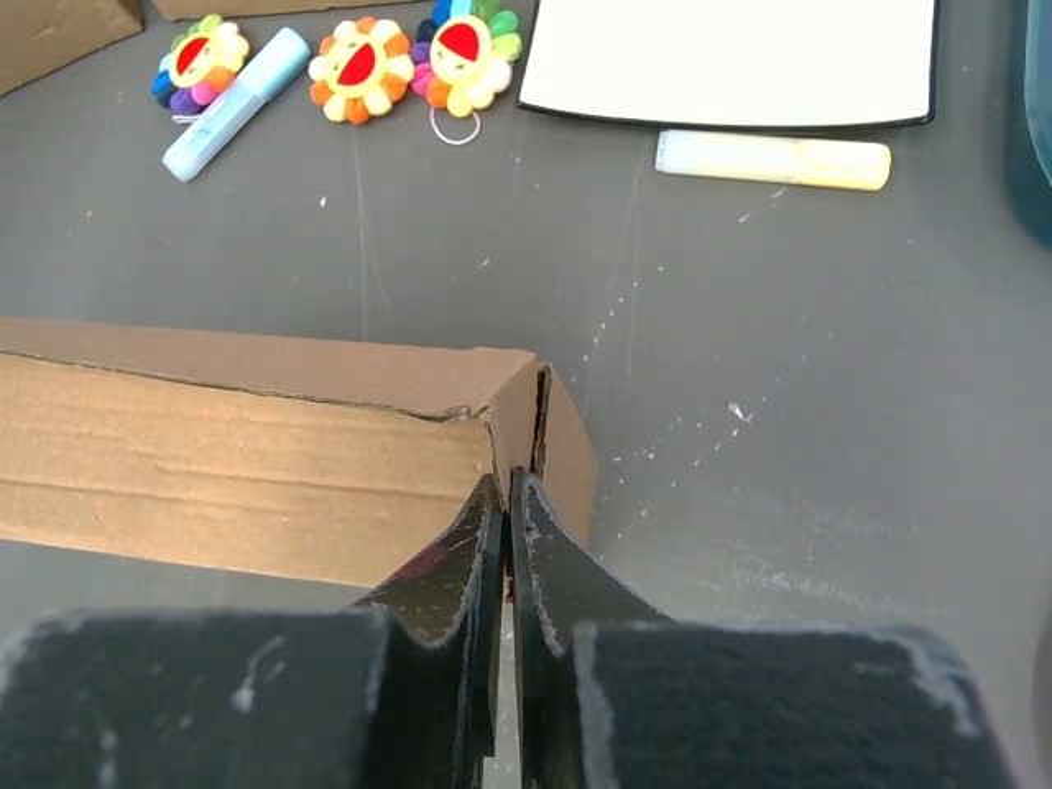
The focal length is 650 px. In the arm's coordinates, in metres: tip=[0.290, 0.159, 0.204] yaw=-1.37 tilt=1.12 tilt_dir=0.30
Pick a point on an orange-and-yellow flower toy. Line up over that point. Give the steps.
Orange-and-yellow flower toy: at (359, 73)
Spot straight below the gripper: (585, 525)
Error right in the picture ≈ -0.129 m
Error up in the picture ≈ 0.265 m
Picture right, in the arm's axes = (cos(yaw), sin(yaw)) = (cos(-1.37), sin(-1.37)) = (0.199, -0.980)
Picture up, in the arm's axes = (-sin(yaw), cos(yaw)) = (0.980, 0.199)
Move = error right * picture right + error up * picture up = -0.129 * (0.199, -0.980) + 0.265 * (0.980, 0.199) = (0.234, 0.179) m
New position = tip + move = (0.290, 0.159) + (0.234, 0.179) = (0.524, 0.338) m
Length of the move = sqrt(0.234^2 + 0.179^2) = 0.295 m
Lined up before moving (within 0.02 m)? 0.295 >= 0.02, so no
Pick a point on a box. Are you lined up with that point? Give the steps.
Box: at (272, 456)
Spot straight below the gripper: (585, 525)
Error right in the picture ≈ -0.064 m
Error up in the picture ≈ 0.009 m
Picture right, in the arm's axes = (cos(yaw), sin(yaw)) = (cos(-1.37), sin(-1.37)) = (0.199, -0.980)
Picture up, in the arm's axes = (-sin(yaw), cos(yaw)) = (0.980, 0.199)
Move = error right * picture right + error up * picture up = -0.064 * (0.199, -0.980) + 0.009 * (0.980, 0.199) = (-0.004, 0.065) m
New position = tip + move = (0.290, 0.159) + (-0.004, 0.065) = (0.286, 0.224) m
Length of the move = sqrt((-0.004)^2 + 0.065^2) = 0.065 m
Lined up (within 0.02 m)? 0.065 >= 0.02, so no
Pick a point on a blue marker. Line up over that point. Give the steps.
Blue marker: at (283, 58)
Spot straight below the gripper: (585, 525)
Error right in the picture ≈ -0.182 m
Error up in the picture ≈ 0.285 m
Picture right, in the arm's axes = (cos(yaw), sin(yaw)) = (cos(-1.37), sin(-1.37)) = (0.199, -0.980)
Picture up, in the arm's axes = (-sin(yaw), cos(yaw)) = (0.980, 0.199)
Move = error right * picture right + error up * picture up = -0.182 * (0.199, -0.980) + 0.285 * (0.980, 0.199) = (0.243, 0.235) m
New position = tip + move = (0.290, 0.159) + (0.243, 0.235) = (0.533, 0.394) m
Length of the move = sqrt(0.243^2 + 0.235^2) = 0.338 m
Lined up before moving (within 0.02 m)? 0.338 >= 0.02, so no
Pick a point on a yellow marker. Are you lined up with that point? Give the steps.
Yellow marker: at (779, 160)
Spot straight below the gripper: (585, 525)
Error right in the picture ≈ 0.106 m
Error up in the picture ≈ 0.186 m
Picture right, in the arm's axes = (cos(yaw), sin(yaw)) = (cos(-1.37), sin(-1.37)) = (0.199, -0.980)
Picture up, in the arm's axes = (-sin(yaw), cos(yaw)) = (0.980, 0.199)
Move = error right * picture right + error up * picture up = 0.106 * (0.199, -0.980) + 0.186 * (0.980, 0.199) = (0.203, -0.067) m
New position = tip + move = (0.290, 0.159) + (0.203, -0.067) = (0.493, 0.092) m
Length of the move = sqrt(0.203^2 + (-0.067)^2) = 0.214 m
Lined up (within 0.02 m)? 0.214 >= 0.02, so no
